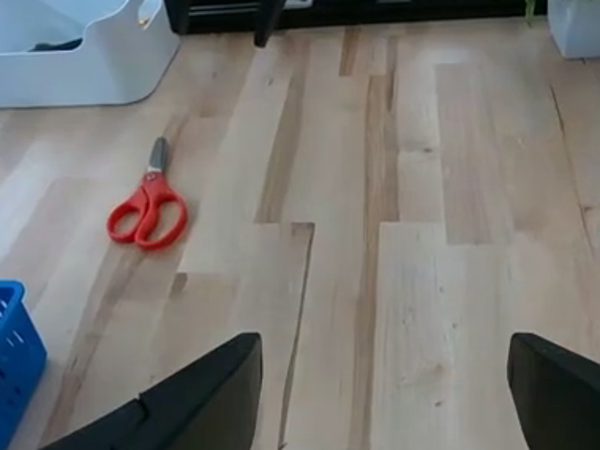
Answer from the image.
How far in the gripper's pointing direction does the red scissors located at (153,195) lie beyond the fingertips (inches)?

10.7 in

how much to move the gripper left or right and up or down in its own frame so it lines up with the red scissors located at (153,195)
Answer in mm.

150 mm to the left / 25 mm down

